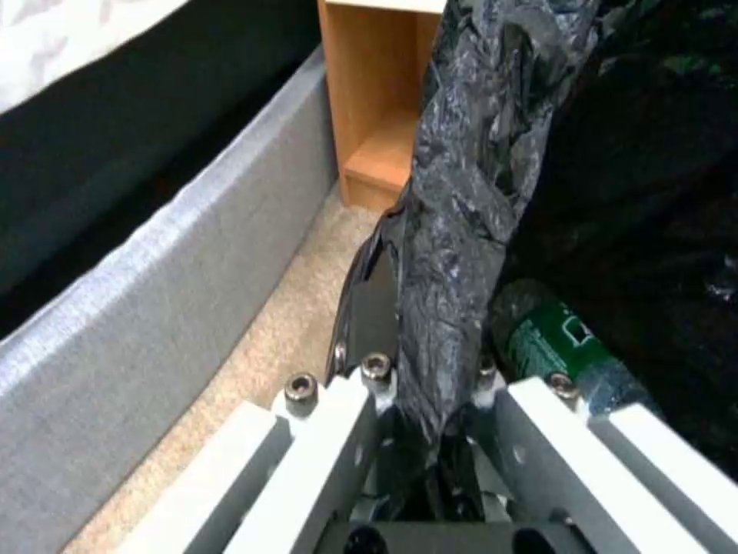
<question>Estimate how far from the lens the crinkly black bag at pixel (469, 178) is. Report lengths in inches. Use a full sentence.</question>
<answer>From the lens, the crinkly black bag at pixel (469, 178) is about 3.6 inches away.</answer>
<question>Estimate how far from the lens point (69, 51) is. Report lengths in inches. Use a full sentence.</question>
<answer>From the lens, point (69, 51) is about 12.9 inches away.</answer>
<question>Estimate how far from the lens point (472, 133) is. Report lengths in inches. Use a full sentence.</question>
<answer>From the lens, point (472, 133) is about 3.6 inches away.</answer>
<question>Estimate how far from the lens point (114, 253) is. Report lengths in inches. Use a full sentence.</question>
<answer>From the lens, point (114, 253) is about 16.1 inches away.</answer>
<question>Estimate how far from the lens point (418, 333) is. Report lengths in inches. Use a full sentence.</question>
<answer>From the lens, point (418, 333) is about 3.6 inches away.</answer>
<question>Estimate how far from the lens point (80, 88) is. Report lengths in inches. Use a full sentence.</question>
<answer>From the lens, point (80, 88) is about 14.1 inches away.</answer>
